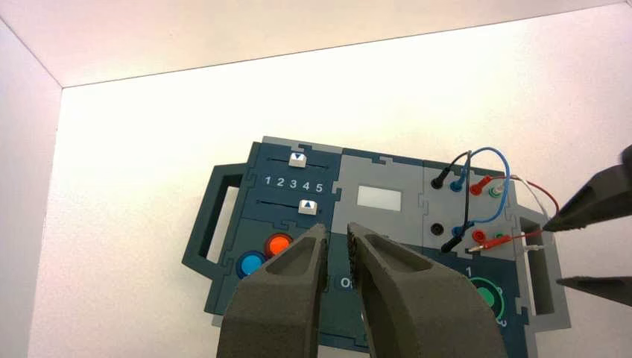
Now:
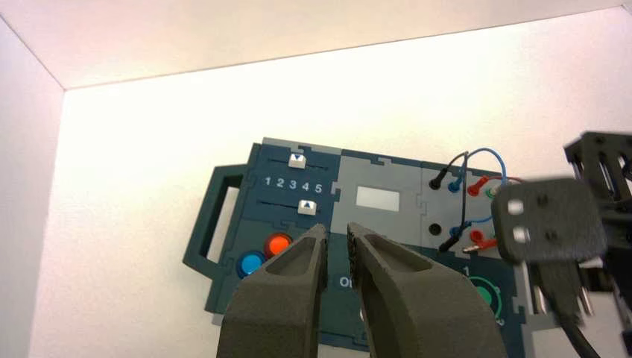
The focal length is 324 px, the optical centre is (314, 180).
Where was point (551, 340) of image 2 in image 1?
[555, 341]
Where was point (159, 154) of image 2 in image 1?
[158, 153]
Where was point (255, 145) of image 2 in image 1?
[254, 143]
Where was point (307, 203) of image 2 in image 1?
[308, 203]
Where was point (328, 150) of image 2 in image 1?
[328, 149]
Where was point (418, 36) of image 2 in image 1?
[420, 34]
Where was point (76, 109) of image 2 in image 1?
[74, 107]
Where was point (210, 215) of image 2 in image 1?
[209, 215]
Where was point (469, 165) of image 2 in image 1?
[472, 164]
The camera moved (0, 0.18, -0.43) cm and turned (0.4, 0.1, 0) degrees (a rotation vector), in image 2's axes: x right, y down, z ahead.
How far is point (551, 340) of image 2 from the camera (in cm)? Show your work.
Match in image 1: (555, 341)
Lens distortion: small
Corrected for the turn = (555, 341) rotated by (-0.4, -0.1, 0) degrees = (555, 344)
Parallax in x = 555 - 551 = 4 px, too small to triangulate
Estimated depth ≈ 38.4 cm
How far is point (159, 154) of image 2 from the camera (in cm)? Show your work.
Match in image 1: (158, 153)
Lens distortion: small
Corrected for the turn = (158, 153) rotated by (-0.4, -0.1, 0) degrees = (157, 155)
Parallax in x = 157 - 159 = -2 px, too small to triangulate
Estimated depth ≈ 48.3 cm
